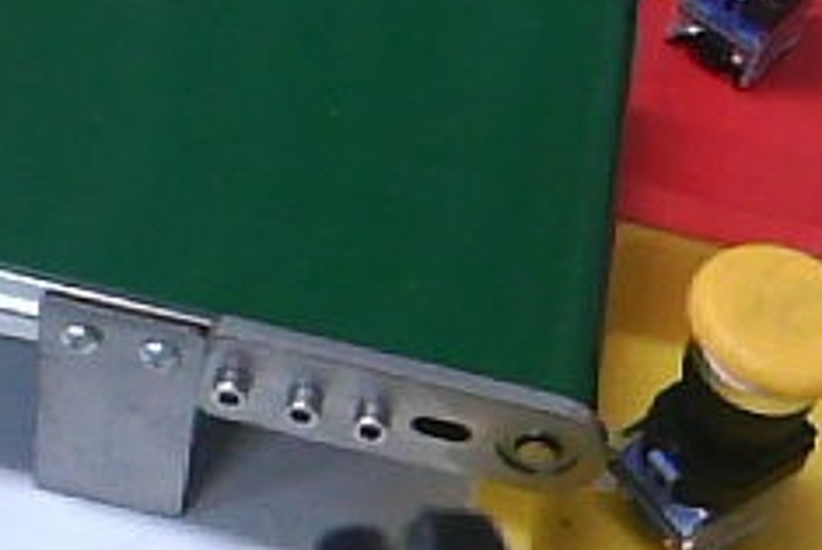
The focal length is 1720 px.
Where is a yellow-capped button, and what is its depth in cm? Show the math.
Pixel: (778, 324)
Opposite edges: (743, 246), (814, 402)
Span in pixels = sqrt((814 - 743)**2 + (402 - 246)**2) = 171 px
Actual span ~ 3.6 cm
Distance from the camera = focal length * actual span / span in pixels = 1720 * 3.6 / 171 = 36.2 cm
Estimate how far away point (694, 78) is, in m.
0.504
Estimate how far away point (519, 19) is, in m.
0.406
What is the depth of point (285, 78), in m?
0.380
